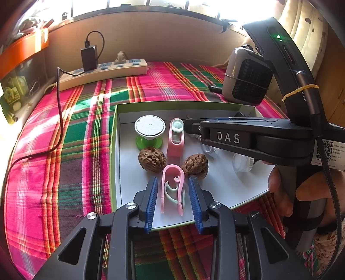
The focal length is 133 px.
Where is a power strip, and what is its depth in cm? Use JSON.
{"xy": [101, 70], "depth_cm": 25.4}
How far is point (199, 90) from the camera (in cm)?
28.4
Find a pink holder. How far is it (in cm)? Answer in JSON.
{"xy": [175, 138], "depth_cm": 15.5}
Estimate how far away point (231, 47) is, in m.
0.416
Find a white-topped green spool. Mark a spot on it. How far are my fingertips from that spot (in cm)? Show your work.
Where the fingertips would meet: pixel (172, 181), depth: about 13.1 cm
White-topped green spool: pixel (150, 129), depth: about 13.9 cm
Ahead = object depth - fingertip depth = 13.9 - 13.1 = 0.8 cm
Right of the fingertips: about -2.4 cm
Down from the fingertips: about -5.4 cm
Total distance = sqrt(ahead^2 + right^2 + down^2) = sqrt(0.8^2 + (-2.4)^2 + (-5.4)^2) = 6.0 cm
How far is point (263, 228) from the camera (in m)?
0.051
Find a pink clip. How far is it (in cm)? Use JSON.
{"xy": [172, 189], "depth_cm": 12.3}
